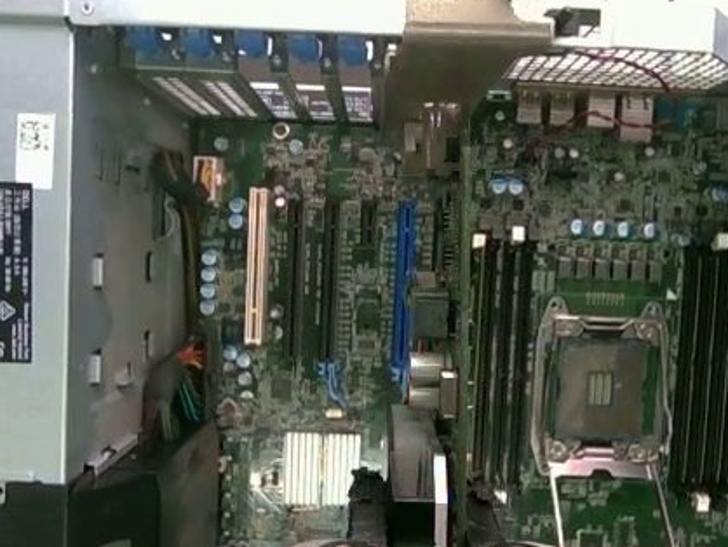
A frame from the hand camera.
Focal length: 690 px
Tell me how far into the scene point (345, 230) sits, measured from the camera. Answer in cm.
~39 centimetres
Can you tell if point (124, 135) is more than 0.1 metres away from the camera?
yes
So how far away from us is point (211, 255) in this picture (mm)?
~385 millimetres
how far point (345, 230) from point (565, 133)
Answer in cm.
~13 centimetres
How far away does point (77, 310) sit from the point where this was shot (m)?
~0.25 metres
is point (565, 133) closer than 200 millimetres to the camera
no
